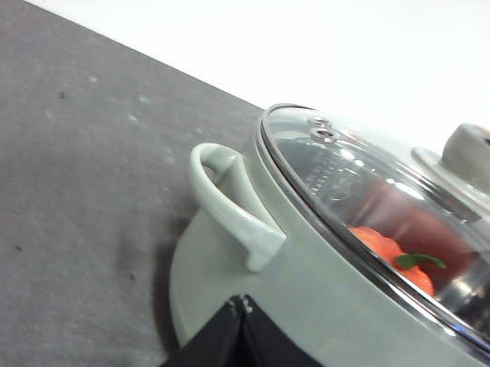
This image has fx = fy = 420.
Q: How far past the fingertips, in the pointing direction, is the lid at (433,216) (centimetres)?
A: 19.1 cm
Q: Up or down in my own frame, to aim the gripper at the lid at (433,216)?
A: down
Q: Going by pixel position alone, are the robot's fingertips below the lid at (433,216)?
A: yes
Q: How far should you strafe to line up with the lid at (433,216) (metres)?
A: 0.147 m right
